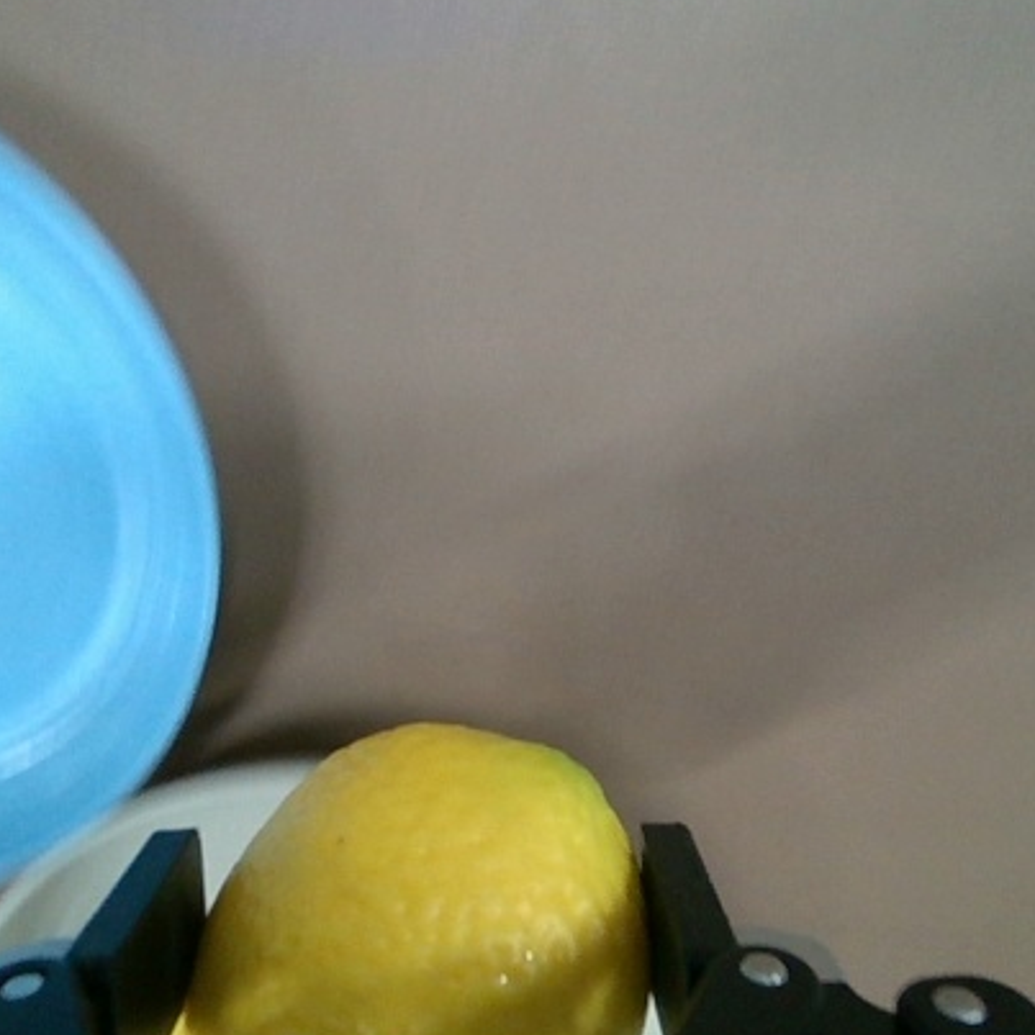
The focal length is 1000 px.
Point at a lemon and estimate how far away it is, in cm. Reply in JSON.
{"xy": [425, 941], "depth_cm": 12.2}
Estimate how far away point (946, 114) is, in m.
0.211
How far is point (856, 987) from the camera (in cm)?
28.5
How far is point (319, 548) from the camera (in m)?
0.239
